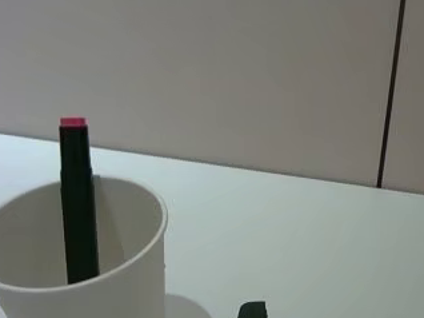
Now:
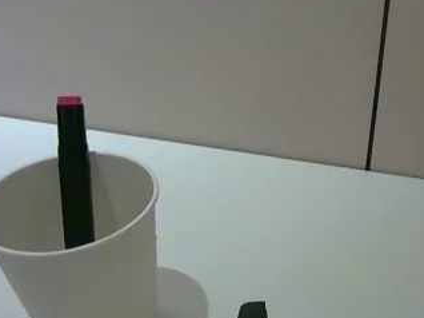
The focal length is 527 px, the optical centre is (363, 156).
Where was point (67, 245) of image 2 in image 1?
[70, 279]
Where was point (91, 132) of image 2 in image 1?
[95, 152]
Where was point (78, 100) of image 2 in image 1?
[81, 122]
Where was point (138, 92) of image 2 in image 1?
[142, 110]
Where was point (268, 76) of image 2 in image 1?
[277, 92]
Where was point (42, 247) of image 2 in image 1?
[43, 283]
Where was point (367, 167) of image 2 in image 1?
[378, 184]
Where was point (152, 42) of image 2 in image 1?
[157, 58]
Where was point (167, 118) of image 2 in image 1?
[172, 135]
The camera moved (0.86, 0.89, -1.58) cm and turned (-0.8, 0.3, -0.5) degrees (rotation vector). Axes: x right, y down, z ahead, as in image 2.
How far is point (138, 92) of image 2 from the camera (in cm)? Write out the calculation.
In image 1: (142, 110)
Lens distortion: small
Without the rotation = (142, 110) rotated by (0.8, -0.3, 0.5) degrees = (139, 101)
Shift in y = 101 - 92 = 9 px, too small to triangulate
Depth by eye ≈ 51.1 cm
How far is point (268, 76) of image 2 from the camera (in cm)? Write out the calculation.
In image 1: (277, 92)
Lens distortion: small
Without the rotation = (277, 92) rotated by (0.8, -0.3, 0.5) degrees = (275, 84)
Shift in y = 84 - 76 = 8 px, too small to triangulate
Depth by eye ≈ 48.2 cm
